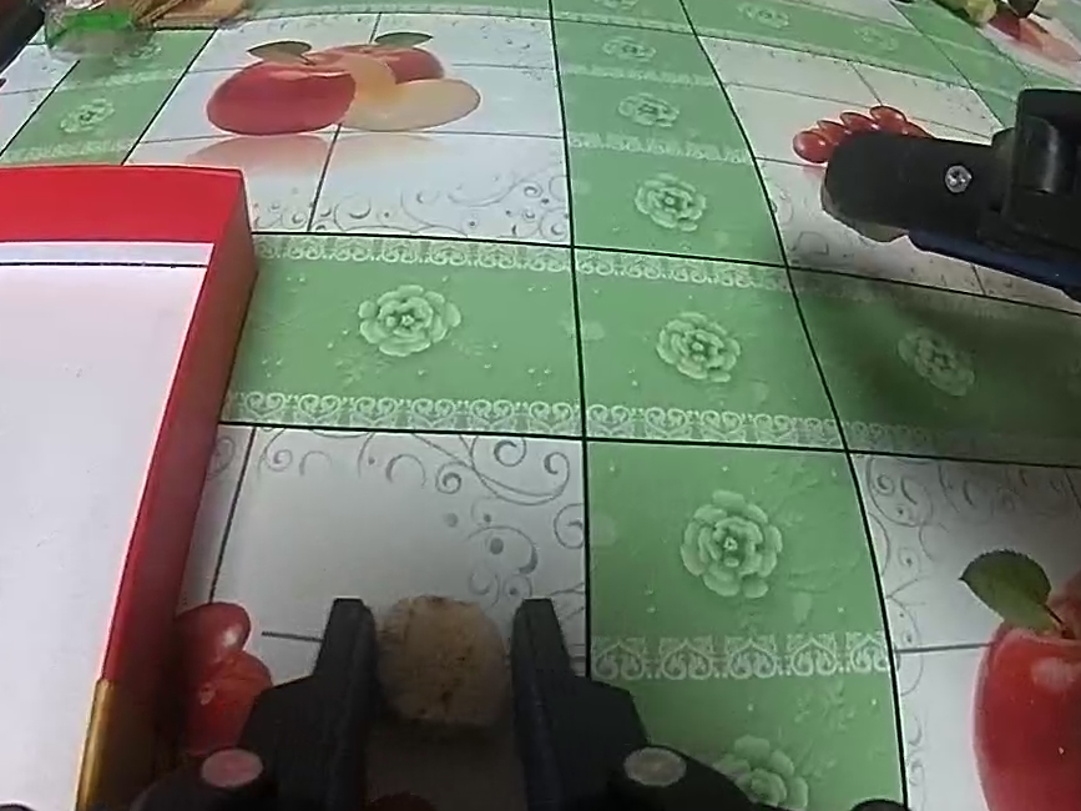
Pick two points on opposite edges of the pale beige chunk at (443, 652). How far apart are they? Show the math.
Real size ≈ 2.1 cm
Endpoints: (440, 596), (448, 730)
Size in the image = sqrt((448 - 440)^2 + (730 - 596)^2) = 134 px
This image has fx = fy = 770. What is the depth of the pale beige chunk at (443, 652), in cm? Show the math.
Depth = focal length * real size / size in the image = 770 * 2.1 / 134 = 12.1 cm
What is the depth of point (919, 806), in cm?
10.4
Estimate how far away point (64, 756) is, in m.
0.109
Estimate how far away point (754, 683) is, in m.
0.121
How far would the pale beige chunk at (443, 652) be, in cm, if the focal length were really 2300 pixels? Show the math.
Depth = focal length * real size / size in the image = 2300 * 2.1 / 134 = 36.0 cm
